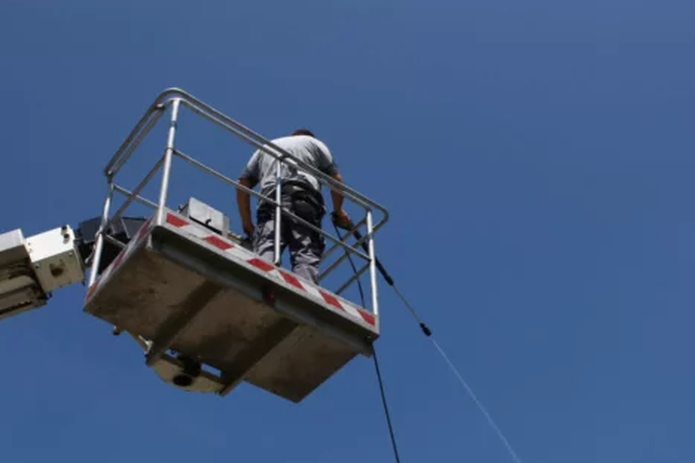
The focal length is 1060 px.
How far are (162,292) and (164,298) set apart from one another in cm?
7

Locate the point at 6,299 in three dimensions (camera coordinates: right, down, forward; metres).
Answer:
(-2.74, 0.56, 8.70)

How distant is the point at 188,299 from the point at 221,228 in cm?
62

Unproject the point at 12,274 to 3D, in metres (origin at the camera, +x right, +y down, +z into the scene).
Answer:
(-2.63, 0.35, 8.53)

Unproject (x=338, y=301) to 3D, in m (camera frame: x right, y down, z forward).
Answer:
(-0.06, 0.50, 7.51)

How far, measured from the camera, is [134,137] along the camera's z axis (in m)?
8.32

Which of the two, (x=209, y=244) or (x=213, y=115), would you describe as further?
(x=213, y=115)

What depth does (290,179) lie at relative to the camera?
836 cm

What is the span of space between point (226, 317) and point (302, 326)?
521mm

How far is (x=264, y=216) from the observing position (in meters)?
8.31

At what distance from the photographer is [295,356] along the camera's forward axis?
24.9ft

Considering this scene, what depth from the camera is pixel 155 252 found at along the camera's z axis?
6.85 meters

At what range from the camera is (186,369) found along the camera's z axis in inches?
299

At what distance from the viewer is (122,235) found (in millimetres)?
8099

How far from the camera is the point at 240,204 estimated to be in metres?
8.41

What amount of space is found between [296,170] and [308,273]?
2.99ft

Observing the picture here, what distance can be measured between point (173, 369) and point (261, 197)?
1.45 m

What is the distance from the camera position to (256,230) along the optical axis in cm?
813

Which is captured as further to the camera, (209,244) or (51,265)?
(51,265)

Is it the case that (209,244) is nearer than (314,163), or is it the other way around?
(209,244)

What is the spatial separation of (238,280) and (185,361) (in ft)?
2.95
